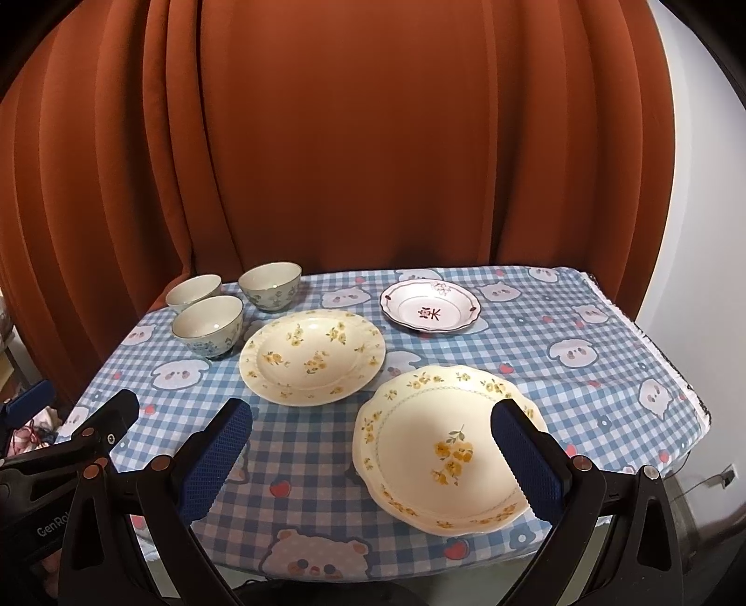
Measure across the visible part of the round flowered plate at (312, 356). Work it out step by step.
Physical span ≈ 20.4 cm
Opposite edges: (238, 366), (385, 350)
Span in the image = √((385 − 238)² + (366 − 350)²) = 148 px
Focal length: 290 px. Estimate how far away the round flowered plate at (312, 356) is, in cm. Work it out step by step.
Distance from the camera = focal length × physical span ÷ span in the image = 290 × 20.4 ÷ 148 = 40.0 cm
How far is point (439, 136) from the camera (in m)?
0.49
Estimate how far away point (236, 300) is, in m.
0.44
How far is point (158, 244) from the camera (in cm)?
60.0
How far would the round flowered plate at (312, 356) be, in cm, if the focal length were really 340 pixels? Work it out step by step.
Distance from the camera = focal length × physical span ÷ span in the image = 340 × 20.4 ÷ 148 = 46.9 cm
